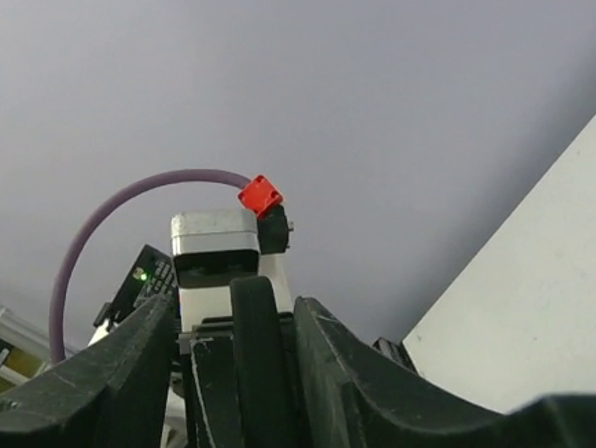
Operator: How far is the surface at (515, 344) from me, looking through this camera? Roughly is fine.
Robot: Around 631 mm.
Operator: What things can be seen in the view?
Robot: Black gripper parts, a purple cable, a small red part, a silver and black device, a grey surface, a pale surface
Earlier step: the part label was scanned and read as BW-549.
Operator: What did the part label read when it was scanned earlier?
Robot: The part label read BW-549.
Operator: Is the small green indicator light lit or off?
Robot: The small green light is lit.
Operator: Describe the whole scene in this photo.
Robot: Dark gripper parts fill the bottom of the view, with a silver, white and black device behind them. A purple cable arcs on the left, and the background is a plain grey surface with a pale flat area on the right.
